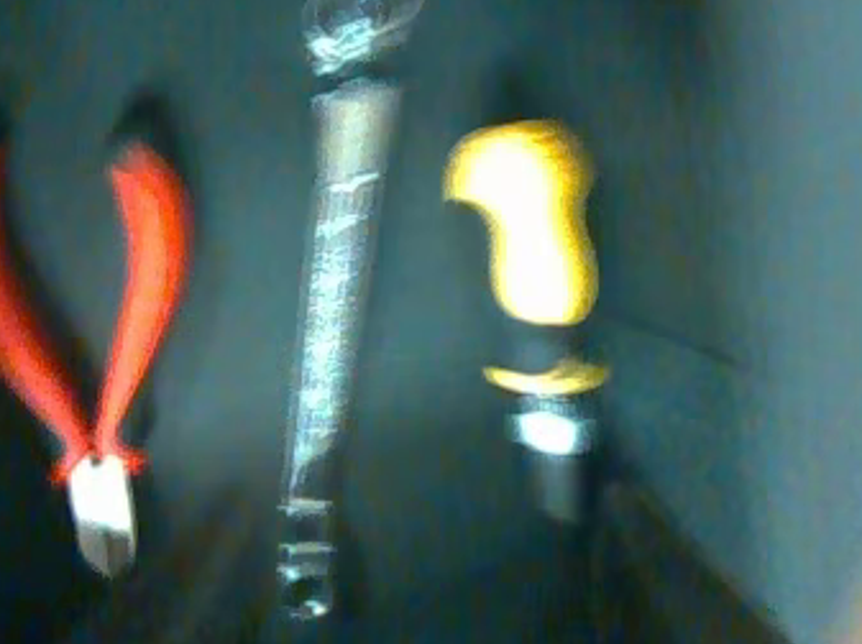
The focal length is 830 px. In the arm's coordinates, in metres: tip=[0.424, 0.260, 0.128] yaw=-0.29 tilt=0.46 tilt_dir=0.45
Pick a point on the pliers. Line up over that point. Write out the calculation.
Pliers: at (141, 297)
Where the gripper would land: (263, 299)
Gap right in the image ≈ -0.030 m
Gap up in the image ≈ 0.003 m
Image right, in the arm's axes = (cos(yaw), sin(yaw)) = (cos(-0.29), sin(-0.29)) = (0.958, -0.286)
Image up, in the arm's axes = (-sin(yaw), cos(yaw)) = (0.286, 0.958)
Move = gap right × image right + gap up × image up = -0.030 × (0.958, -0.286) + 0.003 × (0.286, 0.958) = (-0.028, 0.011) m
Goal = tip + move = (0.424, 0.260) + (-0.028, 0.011) = (0.396, 0.271) m
Length of the move = √((-0.028)² + 0.011²) = 0.030 m
Lined up before moving (within 0.02 m)? 0.030 ≥ 0.02, so no
